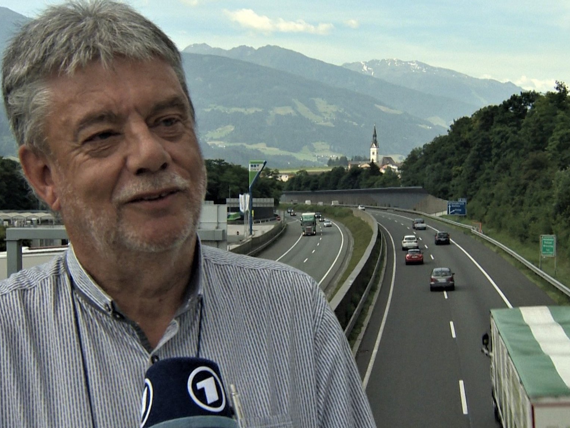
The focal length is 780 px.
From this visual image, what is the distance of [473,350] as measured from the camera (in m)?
28.4

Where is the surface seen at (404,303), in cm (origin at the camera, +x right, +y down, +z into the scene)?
(611, 456, 3984)

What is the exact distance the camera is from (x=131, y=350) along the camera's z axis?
246 centimetres

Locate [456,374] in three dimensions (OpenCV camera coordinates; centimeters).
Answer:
(541, 506, 2463)

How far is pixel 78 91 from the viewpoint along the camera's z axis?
256cm

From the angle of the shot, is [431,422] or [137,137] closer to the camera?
[137,137]

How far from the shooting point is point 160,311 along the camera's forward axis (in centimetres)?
266

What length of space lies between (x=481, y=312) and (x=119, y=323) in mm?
35751

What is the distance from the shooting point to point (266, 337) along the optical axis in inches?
103

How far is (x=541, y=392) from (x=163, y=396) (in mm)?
11276

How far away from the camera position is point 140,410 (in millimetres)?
2385

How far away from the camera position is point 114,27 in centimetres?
262

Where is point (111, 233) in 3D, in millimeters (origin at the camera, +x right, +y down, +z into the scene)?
(-565, 65, 2555)

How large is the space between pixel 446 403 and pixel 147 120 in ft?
65.6

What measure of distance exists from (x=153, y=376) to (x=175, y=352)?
0.67 m

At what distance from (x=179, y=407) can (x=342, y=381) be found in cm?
99

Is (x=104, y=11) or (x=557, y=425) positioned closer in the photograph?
(x=104, y=11)

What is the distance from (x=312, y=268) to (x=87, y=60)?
6119 cm

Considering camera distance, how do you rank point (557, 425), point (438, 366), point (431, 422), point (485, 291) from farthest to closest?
point (485, 291) > point (438, 366) > point (431, 422) > point (557, 425)

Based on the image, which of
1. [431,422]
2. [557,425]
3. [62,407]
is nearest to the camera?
[62,407]

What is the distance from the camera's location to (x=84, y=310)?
2523 mm

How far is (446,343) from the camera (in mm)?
29678

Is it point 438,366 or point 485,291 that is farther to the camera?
point 485,291
